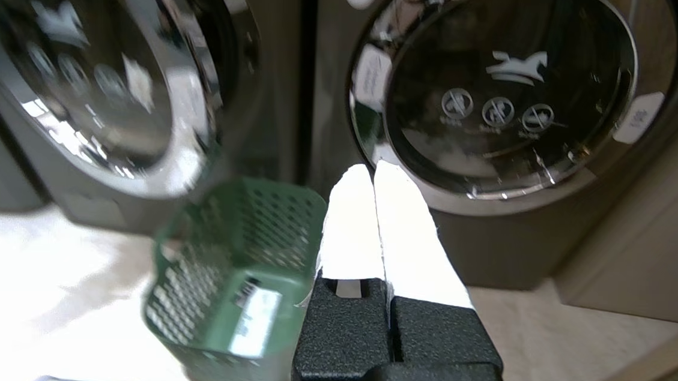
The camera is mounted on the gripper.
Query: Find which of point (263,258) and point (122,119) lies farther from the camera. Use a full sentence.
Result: Between point (122,119) and point (263,258), the one that lies farther from the camera is point (263,258).
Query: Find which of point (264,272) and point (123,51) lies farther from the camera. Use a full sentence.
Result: Between point (123,51) and point (264,272), the one that lies farther from the camera is point (264,272).
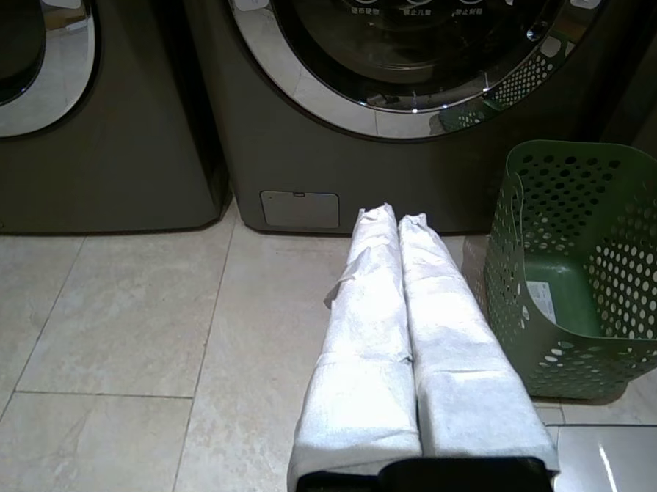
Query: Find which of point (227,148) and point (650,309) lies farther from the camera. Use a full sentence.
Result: Between point (650,309) and point (227,148), the one that lies farther from the camera is point (227,148).
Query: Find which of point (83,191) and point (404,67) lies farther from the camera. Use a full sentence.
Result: Between point (404,67) and point (83,191), the one that lies farther from the camera is point (83,191).
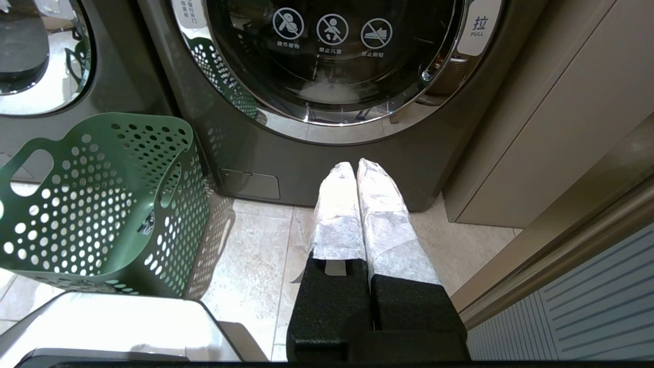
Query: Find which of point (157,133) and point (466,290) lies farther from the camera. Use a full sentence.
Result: Between point (466,290) and point (157,133), the one that lies farther from the camera is point (157,133).
